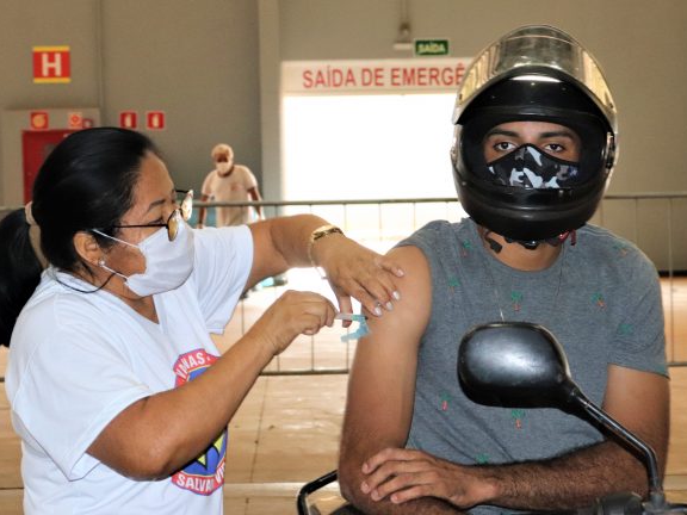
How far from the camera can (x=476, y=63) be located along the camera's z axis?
209 centimetres

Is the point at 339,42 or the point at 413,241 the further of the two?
the point at 339,42

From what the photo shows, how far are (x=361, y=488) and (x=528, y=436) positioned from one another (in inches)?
13.3

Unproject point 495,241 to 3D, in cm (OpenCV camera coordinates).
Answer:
(31, -3, 212)

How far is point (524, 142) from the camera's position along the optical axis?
2.09 metres

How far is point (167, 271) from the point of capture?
7.40ft

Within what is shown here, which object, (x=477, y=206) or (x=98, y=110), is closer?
(x=477, y=206)

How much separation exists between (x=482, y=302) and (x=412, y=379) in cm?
21

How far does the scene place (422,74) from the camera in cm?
1473

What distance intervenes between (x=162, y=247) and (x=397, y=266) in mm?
524

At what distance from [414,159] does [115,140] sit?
1489 cm

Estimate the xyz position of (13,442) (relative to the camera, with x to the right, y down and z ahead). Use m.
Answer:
(-1.75, 0.98, 5.49)

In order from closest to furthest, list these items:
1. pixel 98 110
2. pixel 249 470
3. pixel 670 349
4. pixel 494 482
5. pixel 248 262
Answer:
pixel 494 482 → pixel 248 262 → pixel 249 470 → pixel 670 349 → pixel 98 110

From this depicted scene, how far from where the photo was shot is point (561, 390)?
4.41ft

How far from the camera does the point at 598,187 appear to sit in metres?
2.07

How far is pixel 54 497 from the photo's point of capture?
6.60 ft

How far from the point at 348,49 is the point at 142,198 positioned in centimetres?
1282

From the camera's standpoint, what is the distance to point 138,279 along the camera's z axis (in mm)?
2207

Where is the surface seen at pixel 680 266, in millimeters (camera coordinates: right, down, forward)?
(4761, 127, 14999)

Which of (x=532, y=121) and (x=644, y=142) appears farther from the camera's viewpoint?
(x=644, y=142)

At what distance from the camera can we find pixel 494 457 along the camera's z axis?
1.99 m

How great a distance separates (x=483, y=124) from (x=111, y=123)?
13314 millimetres

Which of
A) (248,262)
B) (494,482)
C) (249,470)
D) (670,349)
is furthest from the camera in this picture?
(670,349)
